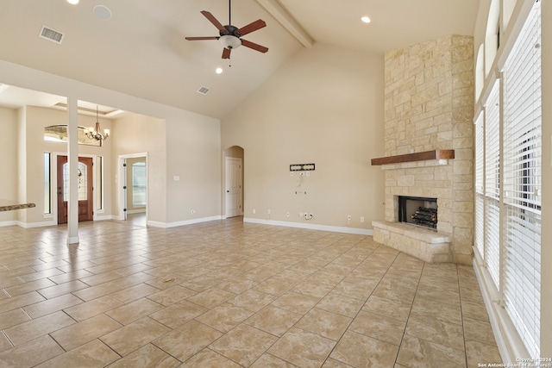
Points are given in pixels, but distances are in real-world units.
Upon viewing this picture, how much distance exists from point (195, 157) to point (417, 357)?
23.7 feet

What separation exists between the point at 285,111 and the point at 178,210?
13.1 feet

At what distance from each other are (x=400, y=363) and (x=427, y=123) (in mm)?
3811

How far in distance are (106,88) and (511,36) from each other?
6.60 m

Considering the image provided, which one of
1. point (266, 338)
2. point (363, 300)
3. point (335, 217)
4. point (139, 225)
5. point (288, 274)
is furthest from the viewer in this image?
point (139, 225)

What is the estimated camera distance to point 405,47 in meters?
4.88

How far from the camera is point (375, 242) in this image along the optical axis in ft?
17.4

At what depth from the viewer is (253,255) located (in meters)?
4.50

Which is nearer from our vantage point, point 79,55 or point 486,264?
point 486,264

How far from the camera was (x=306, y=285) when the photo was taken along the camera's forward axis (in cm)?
319

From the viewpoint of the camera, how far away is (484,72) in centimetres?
340

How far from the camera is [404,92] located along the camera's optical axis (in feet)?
16.1

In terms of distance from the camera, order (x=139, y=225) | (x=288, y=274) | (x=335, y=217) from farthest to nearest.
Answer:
(x=139, y=225) > (x=335, y=217) > (x=288, y=274)

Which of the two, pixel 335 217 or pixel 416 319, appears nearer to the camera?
pixel 416 319

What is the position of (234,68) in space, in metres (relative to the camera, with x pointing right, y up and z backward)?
(-1.03, 2.84, -6.60)

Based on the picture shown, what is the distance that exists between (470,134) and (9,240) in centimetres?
892

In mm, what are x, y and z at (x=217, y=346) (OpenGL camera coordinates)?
(-437, -1218, -2020)

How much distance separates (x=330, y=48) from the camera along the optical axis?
6.39 metres

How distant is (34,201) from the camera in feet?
24.0

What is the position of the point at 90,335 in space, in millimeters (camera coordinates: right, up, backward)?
(-1484, -1218, -2156)

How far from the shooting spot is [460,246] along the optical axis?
3.97m

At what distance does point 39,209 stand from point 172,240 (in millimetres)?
4729

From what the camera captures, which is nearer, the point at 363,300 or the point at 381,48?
the point at 363,300
